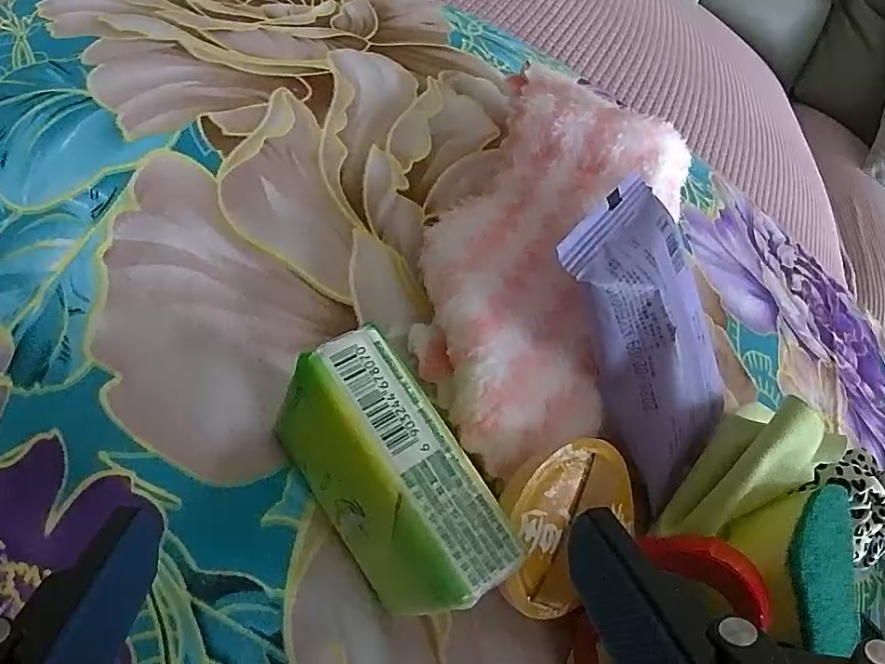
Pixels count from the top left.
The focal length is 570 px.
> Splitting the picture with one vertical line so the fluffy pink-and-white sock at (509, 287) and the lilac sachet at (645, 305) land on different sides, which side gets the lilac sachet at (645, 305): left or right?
right
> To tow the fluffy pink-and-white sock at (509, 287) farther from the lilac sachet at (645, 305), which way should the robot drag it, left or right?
left
